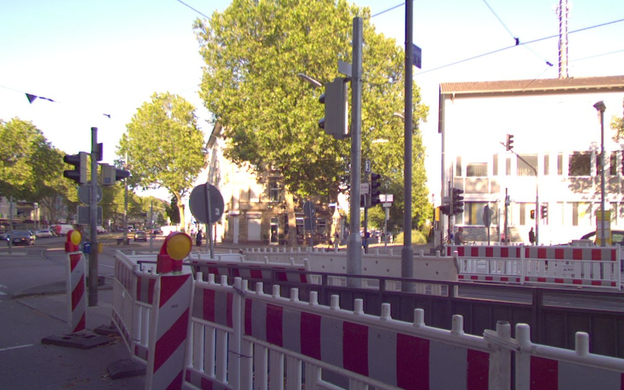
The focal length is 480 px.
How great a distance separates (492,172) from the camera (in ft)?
122

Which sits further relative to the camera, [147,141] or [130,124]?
[130,124]

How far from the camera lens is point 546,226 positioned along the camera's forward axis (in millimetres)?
35924

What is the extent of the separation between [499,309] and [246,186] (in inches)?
1829

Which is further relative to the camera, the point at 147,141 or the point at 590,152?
the point at 147,141

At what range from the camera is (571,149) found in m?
35.7

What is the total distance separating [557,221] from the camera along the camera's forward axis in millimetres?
36104

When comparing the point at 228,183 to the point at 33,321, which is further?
the point at 228,183

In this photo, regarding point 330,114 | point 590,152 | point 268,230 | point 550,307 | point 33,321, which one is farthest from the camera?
point 268,230

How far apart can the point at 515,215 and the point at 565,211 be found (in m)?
3.53

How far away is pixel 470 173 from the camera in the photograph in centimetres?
4224

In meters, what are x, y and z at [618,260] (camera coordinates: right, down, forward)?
(6.78, 1.40, 10.29)

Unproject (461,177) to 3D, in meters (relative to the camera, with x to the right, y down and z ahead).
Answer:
(13.54, -1.58, 43.34)

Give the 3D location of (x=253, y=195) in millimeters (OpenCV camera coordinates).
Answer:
(-6508, 115, 54339)

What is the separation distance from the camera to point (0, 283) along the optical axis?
14306mm

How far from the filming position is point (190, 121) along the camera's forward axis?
211 ft

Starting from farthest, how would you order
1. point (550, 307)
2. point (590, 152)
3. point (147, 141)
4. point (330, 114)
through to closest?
point (147, 141), point (590, 152), point (550, 307), point (330, 114)

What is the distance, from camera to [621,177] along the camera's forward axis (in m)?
34.8

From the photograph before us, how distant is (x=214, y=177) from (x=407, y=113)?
73.0 meters

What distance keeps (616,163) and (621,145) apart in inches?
51.3

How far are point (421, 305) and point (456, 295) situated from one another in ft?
14.2

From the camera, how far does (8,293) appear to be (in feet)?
39.3

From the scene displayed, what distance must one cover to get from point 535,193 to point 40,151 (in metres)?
68.5
